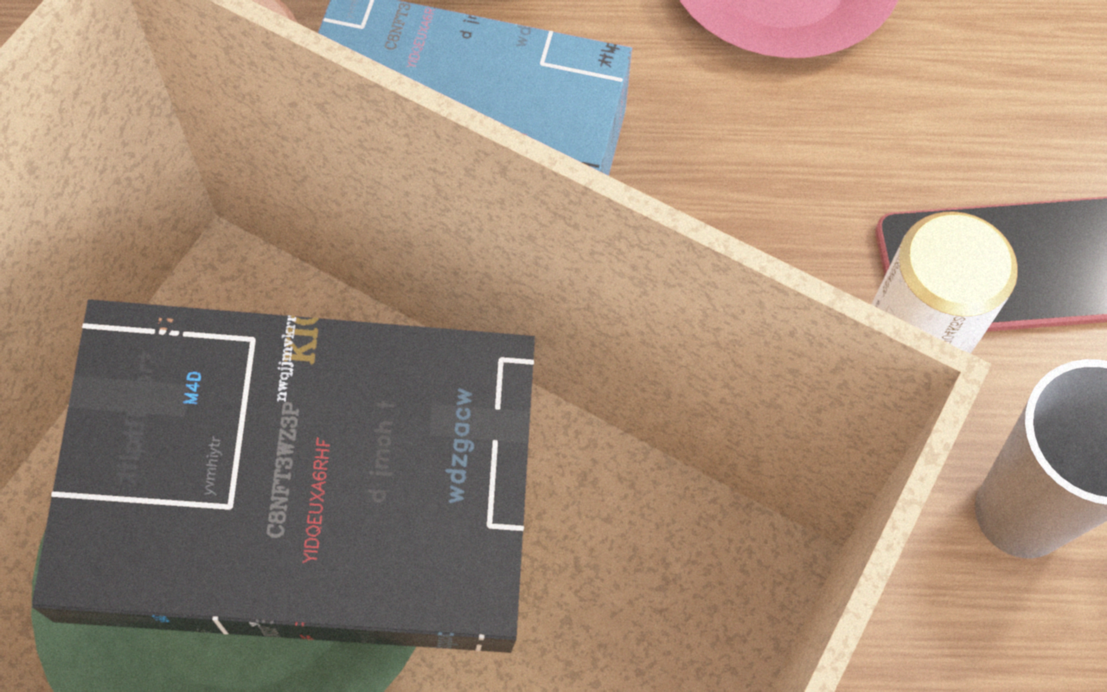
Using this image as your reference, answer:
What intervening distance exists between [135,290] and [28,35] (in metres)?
0.198

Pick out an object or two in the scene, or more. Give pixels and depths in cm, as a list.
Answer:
- book [291,479]: 56.1 cm

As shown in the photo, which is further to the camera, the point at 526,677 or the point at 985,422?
the point at 985,422

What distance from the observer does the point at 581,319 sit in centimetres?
64.8

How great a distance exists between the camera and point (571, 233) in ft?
1.917

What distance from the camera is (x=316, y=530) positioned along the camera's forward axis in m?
0.555

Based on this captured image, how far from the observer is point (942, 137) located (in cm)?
81.9

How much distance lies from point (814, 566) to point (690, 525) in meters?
0.065

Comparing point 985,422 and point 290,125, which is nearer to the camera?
point 290,125

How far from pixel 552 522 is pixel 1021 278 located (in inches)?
11.47

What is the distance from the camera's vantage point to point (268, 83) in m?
0.615

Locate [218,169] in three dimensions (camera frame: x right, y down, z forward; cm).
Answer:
(-17.3, -9.1, 72.9)

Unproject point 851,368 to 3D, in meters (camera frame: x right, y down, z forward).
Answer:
(0.117, 0.009, 0.554)

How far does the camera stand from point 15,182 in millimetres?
606

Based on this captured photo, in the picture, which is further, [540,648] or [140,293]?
[140,293]

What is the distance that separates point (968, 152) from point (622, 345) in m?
0.288

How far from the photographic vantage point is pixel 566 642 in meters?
0.689

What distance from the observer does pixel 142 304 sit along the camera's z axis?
0.581 metres
